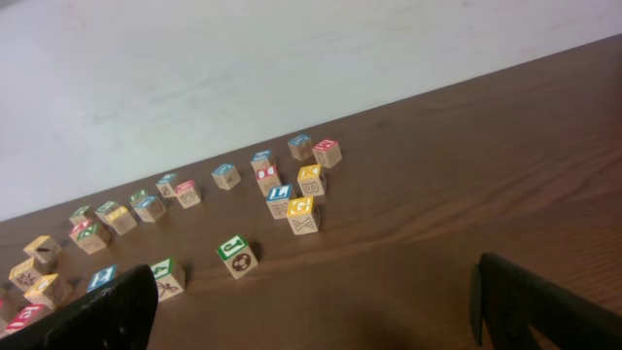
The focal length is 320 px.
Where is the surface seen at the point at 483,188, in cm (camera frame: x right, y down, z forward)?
(18.9, 1.5, 33.7)

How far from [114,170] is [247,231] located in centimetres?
42.7

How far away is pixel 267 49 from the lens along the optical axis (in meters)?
0.54

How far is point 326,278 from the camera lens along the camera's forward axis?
30.2 cm

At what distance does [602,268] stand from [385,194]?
198 millimetres

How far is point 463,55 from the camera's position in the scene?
0.56 m

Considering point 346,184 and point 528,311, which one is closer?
point 528,311

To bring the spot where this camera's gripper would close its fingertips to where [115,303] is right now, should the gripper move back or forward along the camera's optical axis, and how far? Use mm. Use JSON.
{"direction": "back", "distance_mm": 21}

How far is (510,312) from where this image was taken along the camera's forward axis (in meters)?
0.08

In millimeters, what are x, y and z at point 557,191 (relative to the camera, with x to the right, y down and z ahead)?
(242, 17, 302)

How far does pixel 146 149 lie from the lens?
0.64m

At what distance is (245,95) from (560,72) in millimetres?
525

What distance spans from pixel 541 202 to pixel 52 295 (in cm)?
55.8

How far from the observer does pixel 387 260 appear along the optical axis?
0.977ft

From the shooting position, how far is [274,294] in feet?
1.00

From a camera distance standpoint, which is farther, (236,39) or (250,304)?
(236,39)

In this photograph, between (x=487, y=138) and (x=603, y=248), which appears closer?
(x=603, y=248)

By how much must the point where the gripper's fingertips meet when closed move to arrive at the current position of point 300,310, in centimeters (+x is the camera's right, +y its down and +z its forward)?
(-0.6, 8.8, 18.6)

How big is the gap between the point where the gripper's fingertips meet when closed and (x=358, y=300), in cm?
19.6

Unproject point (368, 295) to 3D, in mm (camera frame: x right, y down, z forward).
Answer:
(53, 105, 273)

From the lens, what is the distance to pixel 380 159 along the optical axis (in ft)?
1.46

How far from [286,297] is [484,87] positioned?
1.557 feet

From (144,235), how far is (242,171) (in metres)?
0.18

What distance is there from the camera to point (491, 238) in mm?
281

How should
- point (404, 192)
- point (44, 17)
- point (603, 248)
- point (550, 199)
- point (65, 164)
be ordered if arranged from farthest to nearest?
point (65, 164), point (44, 17), point (404, 192), point (550, 199), point (603, 248)

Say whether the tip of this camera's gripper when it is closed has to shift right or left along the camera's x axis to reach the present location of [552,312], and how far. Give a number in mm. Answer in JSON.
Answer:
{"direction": "right", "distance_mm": 52}

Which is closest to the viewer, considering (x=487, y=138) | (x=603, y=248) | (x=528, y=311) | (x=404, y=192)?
(x=528, y=311)
